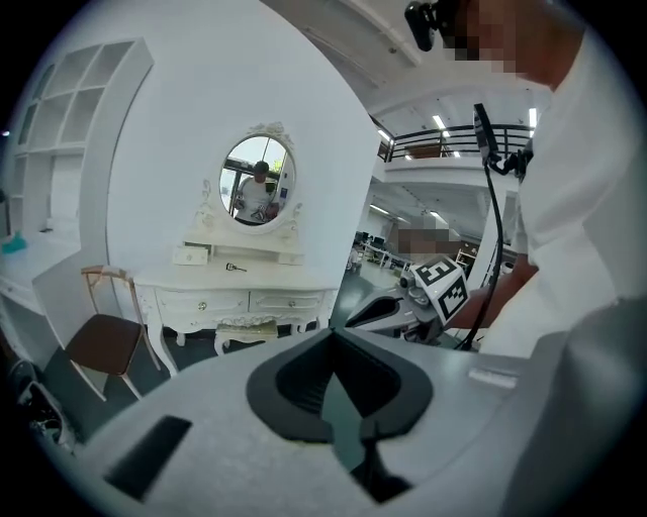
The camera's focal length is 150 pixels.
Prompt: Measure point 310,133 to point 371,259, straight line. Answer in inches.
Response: Approx. 222.2 inches

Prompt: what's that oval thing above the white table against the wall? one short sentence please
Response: it's a mirror in an ornate white frame.

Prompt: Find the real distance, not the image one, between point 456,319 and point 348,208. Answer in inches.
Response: Approx. 53.6 inches

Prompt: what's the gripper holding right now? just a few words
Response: nothing, it's empty

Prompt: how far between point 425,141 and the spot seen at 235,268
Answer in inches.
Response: Approx. 200.9 inches

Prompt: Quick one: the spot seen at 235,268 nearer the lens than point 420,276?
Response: Nope

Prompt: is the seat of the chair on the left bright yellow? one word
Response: no

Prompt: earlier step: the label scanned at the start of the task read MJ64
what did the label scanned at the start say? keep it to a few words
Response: it said MJ64

